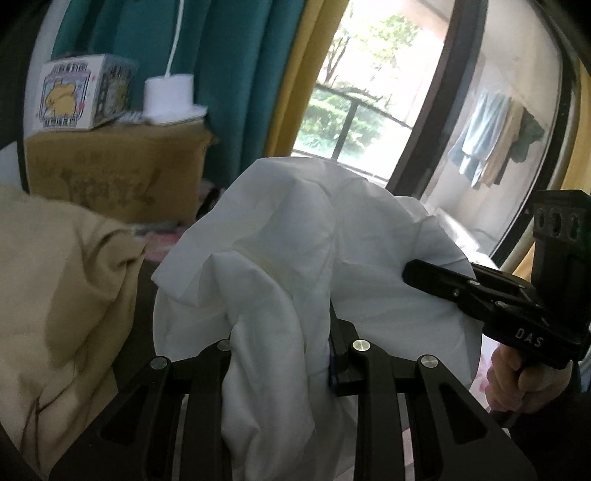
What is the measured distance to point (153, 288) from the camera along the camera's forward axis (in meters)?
0.156

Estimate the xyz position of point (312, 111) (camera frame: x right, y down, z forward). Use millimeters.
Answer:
(164, -1051, 1630)

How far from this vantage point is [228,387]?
2.60 inches

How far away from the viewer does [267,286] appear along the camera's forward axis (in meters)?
0.098

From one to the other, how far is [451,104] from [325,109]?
4.774 feet

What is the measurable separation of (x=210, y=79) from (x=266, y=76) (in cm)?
9.9

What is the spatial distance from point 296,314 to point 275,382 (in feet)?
0.104

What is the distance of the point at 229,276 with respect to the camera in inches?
3.98

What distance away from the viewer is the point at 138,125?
0.240m

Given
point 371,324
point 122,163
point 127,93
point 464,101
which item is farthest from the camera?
point 464,101

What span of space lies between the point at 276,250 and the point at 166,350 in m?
0.087

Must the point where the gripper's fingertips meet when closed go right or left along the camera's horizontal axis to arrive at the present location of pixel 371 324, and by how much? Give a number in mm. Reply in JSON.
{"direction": "right", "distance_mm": 49}

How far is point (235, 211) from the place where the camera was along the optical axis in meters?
0.129

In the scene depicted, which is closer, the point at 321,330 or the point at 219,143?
the point at 321,330

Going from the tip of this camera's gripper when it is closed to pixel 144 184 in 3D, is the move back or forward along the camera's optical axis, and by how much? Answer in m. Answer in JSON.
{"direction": "forward", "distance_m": 0.100}

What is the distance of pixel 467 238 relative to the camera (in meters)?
1.650

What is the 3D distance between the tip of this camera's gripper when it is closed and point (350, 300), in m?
0.035

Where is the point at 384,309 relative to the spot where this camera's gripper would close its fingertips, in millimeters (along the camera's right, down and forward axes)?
(59, 8, 1)

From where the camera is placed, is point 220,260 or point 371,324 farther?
point 371,324

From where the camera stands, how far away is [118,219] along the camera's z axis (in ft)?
0.784

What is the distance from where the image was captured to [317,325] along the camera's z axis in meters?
0.095

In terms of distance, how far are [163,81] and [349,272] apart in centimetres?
39.4

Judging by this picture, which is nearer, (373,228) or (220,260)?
(220,260)

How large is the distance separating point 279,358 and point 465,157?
1849 mm

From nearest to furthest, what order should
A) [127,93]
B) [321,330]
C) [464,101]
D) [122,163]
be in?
[321,330] → [122,163] → [127,93] → [464,101]

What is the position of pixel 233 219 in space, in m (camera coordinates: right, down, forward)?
(-0.033, -0.012, 0.125)

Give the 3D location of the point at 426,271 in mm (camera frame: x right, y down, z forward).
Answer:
(91, 20, 135)
